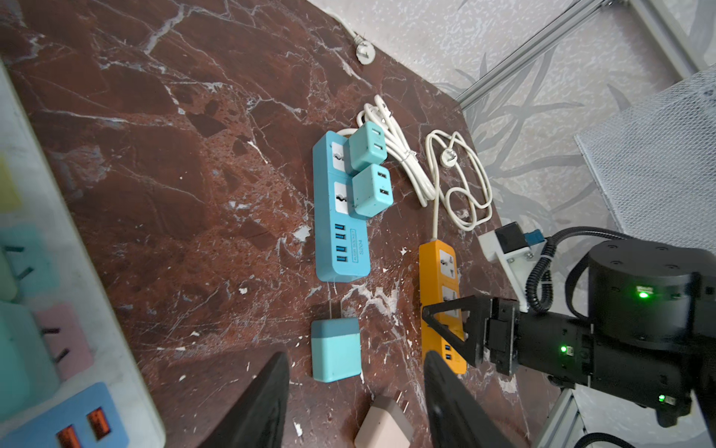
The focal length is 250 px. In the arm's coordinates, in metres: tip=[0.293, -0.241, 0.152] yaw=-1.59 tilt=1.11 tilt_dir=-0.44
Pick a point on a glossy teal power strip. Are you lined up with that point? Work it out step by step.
Glossy teal power strip: pixel (325, 252)
Where the gripper would land if lowered straight down: (239, 364)
Gap right in the picture ≈ 0.057 m
Gap up in the picture ≈ 0.093 m
Picture right, in the arm's axes = (cos(yaw), sin(yaw)) = (cos(-1.59), sin(-1.59)) = (-0.019, -1.000)
Picture up, in the arm's axes = (-sin(yaw), cos(yaw)) = (1.000, -0.019)
Move = gap right × picture right + gap up × picture up = 0.057 × (-0.019, -1.000) + 0.093 × (1.000, -0.019) = (0.092, -0.059) m
Target = tip + move = (0.293, -0.241) + (0.092, -0.059) = (0.385, -0.300) m
Distance to move = √(0.092² + (-0.059)²) = 0.109 m
Lined up (within 0.02 m)? 0.109 ≥ 0.02, so no
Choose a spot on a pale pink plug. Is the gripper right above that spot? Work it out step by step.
Pale pink plug: pixel (383, 424)
Where the gripper would land if lowered straight down: (239, 364)
Gap right in the picture ≈ 0.126 m
Gap up in the picture ≈ -0.045 m
Picture right, in the arm's axes = (cos(yaw), sin(yaw)) = (cos(-1.59), sin(-1.59)) = (-0.019, -1.000)
Picture up, in the arm's axes = (-sin(yaw), cos(yaw)) = (1.000, -0.019)
Move = gap right × picture right + gap up × picture up = 0.126 × (-0.019, -1.000) + (-0.045) × (1.000, -0.019) = (-0.047, -0.125) m
Target = tip + move = (0.293, -0.241) + (-0.047, -0.125) = (0.246, -0.366) m
Distance to move = √((-0.047)² + (-0.125)²) = 0.134 m
Lined up (within 0.02 m)? 0.134 ≥ 0.02, so no
